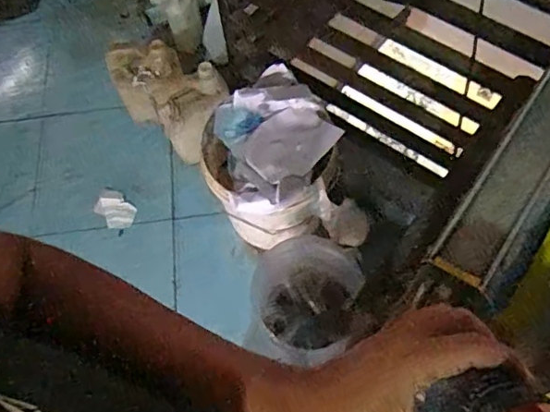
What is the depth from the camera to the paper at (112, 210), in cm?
157.8
